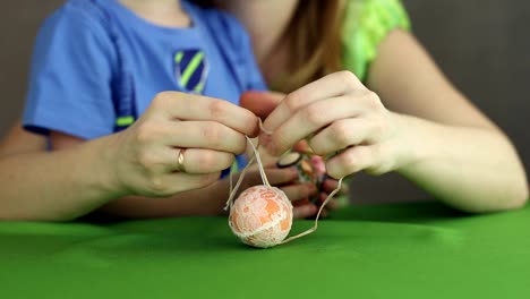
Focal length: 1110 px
the easter egg located at (262, 216) distance from lens: 71.0 cm
camera-to-spot at pixel (153, 6) distance: 102.1 cm
the spot at pixel (60, 82) range from camera: 92.5 cm
viewer distance to the spot at pixel (108, 62): 95.3 cm
est. distance the easter egg located at (262, 216) to the spot at pixel (155, 34): 34.1 cm
sensor-to-spot at pixel (155, 34) distance: 100.1 cm
